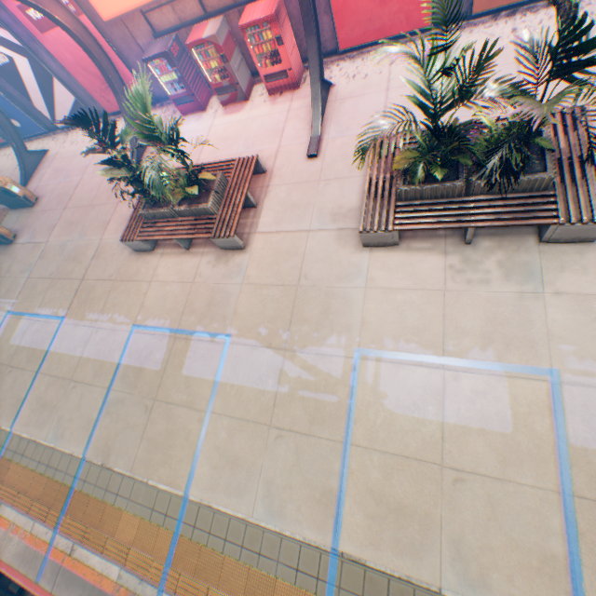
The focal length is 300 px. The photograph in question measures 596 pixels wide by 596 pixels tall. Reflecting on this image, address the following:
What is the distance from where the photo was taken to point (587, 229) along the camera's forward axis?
486 centimetres

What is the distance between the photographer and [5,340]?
976 centimetres

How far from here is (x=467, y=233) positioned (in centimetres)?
554

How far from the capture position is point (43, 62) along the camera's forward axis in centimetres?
1162

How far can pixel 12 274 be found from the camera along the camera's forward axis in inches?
442

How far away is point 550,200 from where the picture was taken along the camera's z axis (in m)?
5.04

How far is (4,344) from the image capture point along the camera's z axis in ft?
31.8

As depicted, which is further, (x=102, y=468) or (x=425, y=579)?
(x=102, y=468)

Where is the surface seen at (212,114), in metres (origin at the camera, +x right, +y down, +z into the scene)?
(-3.11, -6.70, 10.86)

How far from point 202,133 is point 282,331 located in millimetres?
8317

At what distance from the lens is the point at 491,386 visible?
15.8 feet

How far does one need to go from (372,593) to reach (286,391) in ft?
10.5

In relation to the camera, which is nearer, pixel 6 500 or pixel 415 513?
pixel 415 513

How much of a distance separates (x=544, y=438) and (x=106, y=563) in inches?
320

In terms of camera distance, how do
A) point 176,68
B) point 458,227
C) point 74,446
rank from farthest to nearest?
point 176,68, point 74,446, point 458,227

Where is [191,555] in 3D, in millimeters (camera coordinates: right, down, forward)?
(-1922, 4641, 5371)

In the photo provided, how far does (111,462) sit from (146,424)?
1.12 m

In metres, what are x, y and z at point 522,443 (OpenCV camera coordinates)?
(3.34, 2.16, 4.42)

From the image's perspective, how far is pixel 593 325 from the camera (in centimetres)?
469

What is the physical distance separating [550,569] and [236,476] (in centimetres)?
478

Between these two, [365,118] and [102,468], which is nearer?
[102,468]

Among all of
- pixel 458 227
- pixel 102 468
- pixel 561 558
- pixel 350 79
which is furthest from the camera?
pixel 350 79

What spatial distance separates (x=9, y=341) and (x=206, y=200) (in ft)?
27.0
